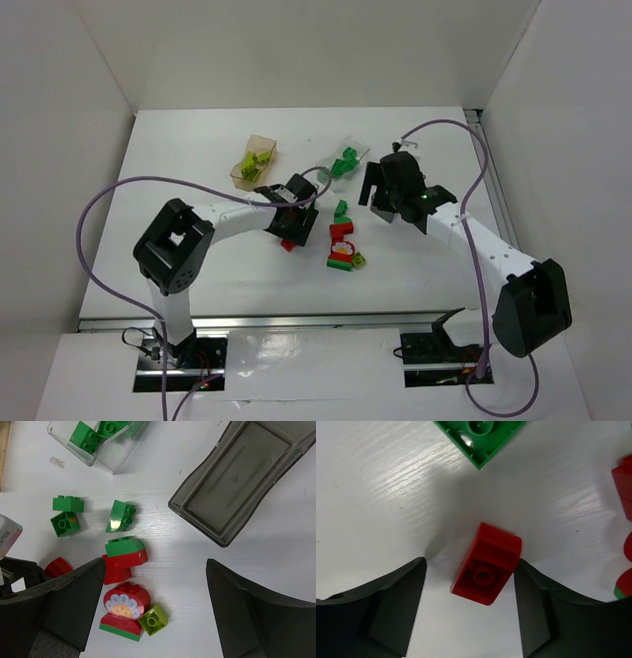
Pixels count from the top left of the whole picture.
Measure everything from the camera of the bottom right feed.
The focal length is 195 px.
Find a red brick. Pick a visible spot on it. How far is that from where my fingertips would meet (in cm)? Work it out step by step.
Where the fingertips would meet: pixel (466, 563), depth ~ 14.9 cm
Red brick: pixel (487, 564), depth ~ 13.2 cm
Ahead = object depth - fingertip depth = 13.2 - 14.9 = -1.7 cm
Right of the fingertips ~ 1.5 cm
Down from the fingertips ~ -0.1 cm
Straight-line distance = sqrt(ahead**2 + right**2 + down**2) = sqrt((-1.7)**2 + 1.5**2 + (-0.1)**2) = 2.3 cm
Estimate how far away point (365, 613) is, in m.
0.070
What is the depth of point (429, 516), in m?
0.137
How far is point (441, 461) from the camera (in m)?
0.120
